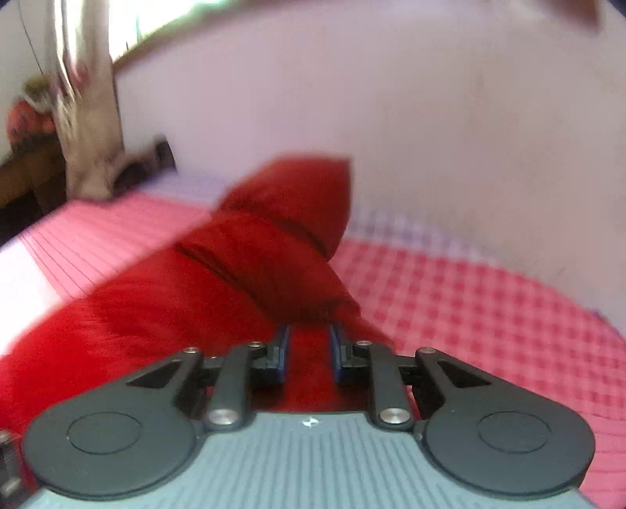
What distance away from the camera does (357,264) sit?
0.355 meters

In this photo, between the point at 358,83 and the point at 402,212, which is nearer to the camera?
the point at 358,83

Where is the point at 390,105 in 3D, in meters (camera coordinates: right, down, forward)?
(0.096, -0.182, 0.313)

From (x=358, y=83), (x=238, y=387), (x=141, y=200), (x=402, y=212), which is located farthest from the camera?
(x=141, y=200)

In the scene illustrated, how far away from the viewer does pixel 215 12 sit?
0.364 meters

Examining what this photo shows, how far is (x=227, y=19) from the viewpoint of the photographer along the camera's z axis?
1.188 feet

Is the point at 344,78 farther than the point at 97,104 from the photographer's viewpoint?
No

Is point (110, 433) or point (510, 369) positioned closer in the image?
point (110, 433)

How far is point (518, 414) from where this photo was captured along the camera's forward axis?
0.156 ft

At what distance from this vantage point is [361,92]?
0.325 meters

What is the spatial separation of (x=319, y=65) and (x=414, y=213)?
0.781ft

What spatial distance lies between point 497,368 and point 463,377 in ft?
0.664

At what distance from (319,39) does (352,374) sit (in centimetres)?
39.6

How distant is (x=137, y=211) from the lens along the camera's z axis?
1.665 feet

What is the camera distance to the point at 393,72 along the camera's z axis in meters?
0.288

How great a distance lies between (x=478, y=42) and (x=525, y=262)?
0.873 ft

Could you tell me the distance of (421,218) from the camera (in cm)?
36.2

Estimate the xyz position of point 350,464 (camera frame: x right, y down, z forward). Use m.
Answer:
(0.007, 0.038, 0.043)

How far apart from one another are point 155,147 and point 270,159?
365 mm

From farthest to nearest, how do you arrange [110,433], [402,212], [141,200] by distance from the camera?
[141,200] → [402,212] → [110,433]

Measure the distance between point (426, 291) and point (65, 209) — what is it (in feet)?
2.810

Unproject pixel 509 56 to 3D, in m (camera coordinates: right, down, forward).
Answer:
(0.211, -0.212, 0.200)

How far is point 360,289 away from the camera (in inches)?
12.59
